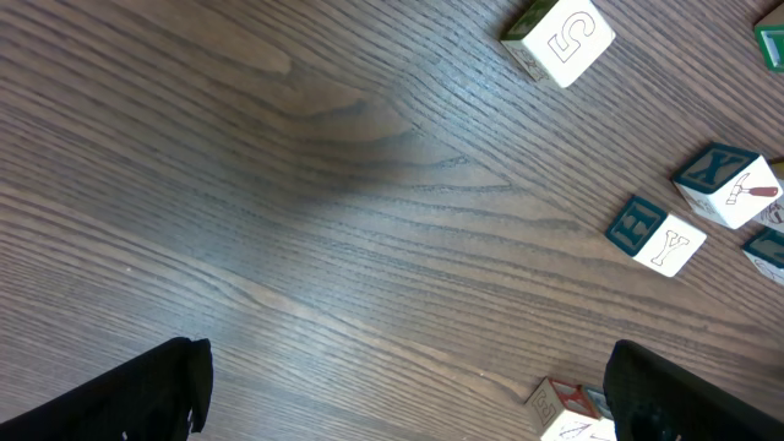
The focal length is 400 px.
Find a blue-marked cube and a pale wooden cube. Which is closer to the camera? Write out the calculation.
Blue-marked cube: pixel (763, 249), depth ≈ 24.5 cm
Pale wooden cube: pixel (728, 185), depth ≈ 20.3 cm
Compare the depths: 20.3 < 24.5
Closer to the camera: pale wooden cube
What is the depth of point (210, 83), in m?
0.186
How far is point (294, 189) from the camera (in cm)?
21.1
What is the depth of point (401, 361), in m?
0.267
